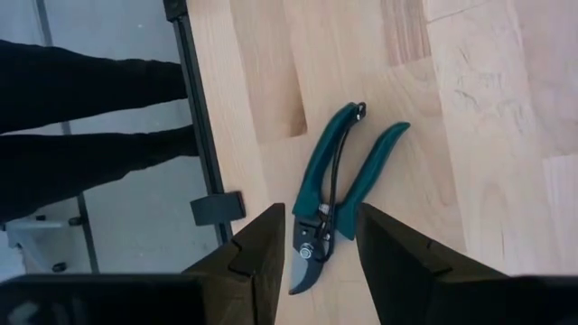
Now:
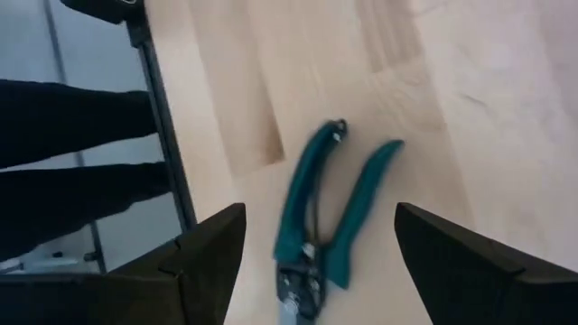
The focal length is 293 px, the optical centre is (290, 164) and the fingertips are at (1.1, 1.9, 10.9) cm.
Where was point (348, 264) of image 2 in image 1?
[355, 219]
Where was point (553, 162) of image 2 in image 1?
[520, 148]
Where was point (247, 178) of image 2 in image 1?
[273, 146]
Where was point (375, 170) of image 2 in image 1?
[384, 145]
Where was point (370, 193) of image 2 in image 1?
[379, 163]
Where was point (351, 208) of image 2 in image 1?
[364, 175]
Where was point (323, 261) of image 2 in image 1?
[335, 216]
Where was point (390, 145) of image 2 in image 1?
[398, 126]
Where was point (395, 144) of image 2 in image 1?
[402, 126]
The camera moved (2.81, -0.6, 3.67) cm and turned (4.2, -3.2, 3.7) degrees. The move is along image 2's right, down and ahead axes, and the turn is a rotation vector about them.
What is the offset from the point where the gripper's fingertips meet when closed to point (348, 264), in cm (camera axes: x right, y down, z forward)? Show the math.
Same point in image 1: (355, 219)
Lens distortion: small
Without the rotation = (355, 219) rotated by (-4.2, 3.2, -3.7) degrees = (378, 238)
Shift in x = 378 - 348 = 30 px
Pixels from centre = 378 - 290 = 88 px
Depth = (focal length * move right - pixels from centre * move ahead) / shift = (293 * 2.81 - 88 * 3.67) / 30 = (823.33 - 322.96) / 30 = 500.37 / 30 = 16.7 cm
Right of the camera = (x - centre x) * depth / focal length = (348 - 290) * 16.7 / 293 = 3.3 cm
Down from the camera = (y - centre y) * depth / focal length = (264 - 164) * 16.7 / 293 = 5.7 cm
Offset = (right, down, depth) - fingertips = (3.3, 5.7, 16.7) - (1.1, 1.9, 10.9) = (2.2, 3.8, 5.8) cm
If I closed now, would that point be between the fingertips? no
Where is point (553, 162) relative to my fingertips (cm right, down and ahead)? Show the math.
Same point in image 1: (520, 148)
Lens distortion: small
Without the rotation = (520, 148) rotated by (-4.2, 3.2, -3.7) degrees = (546, 153)
Shift in y = 153 - 162 = -9 px, too small to triangulate
Depth by eye ≈ 12.8 cm
Right of the camera = (x - centre x) * depth / focal length = (553 - 290) * 12.8 / 293 = 11.5 cm
Down from the camera = (y - centre y) * depth / focal length = (162 - 164) * 12.8 / 293 = -0.1 cm
Offset = (right, down, depth) - fingertips = (11.5, -0.1, 12.8) - (1.1, 1.9, 10.9) = (10.4, -2.0, 1.9) cm
If I closed now, would that point be between the fingertips? no
